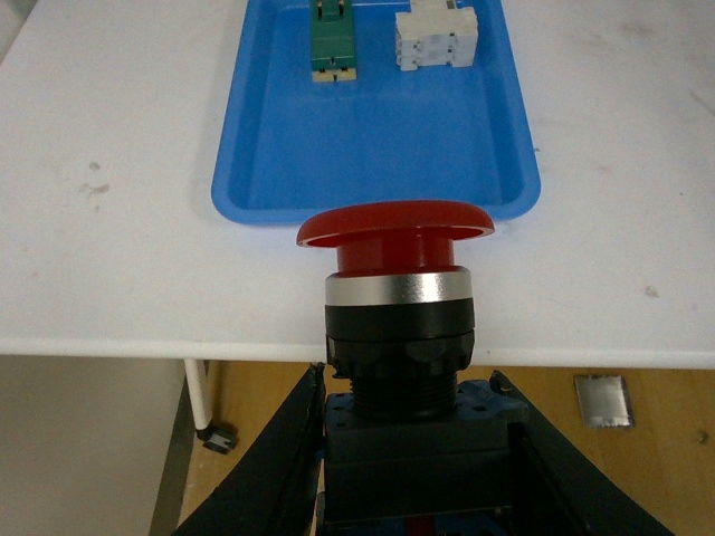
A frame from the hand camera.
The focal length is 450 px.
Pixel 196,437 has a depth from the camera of 103.7 centimetres.
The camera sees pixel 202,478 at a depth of 102.5 centimetres.
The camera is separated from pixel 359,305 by 8.2 centimetres.
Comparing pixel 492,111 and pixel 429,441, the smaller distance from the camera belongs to pixel 429,441.
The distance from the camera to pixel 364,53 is 46.7 centimetres.
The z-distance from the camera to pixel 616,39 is 46.5 centimetres.
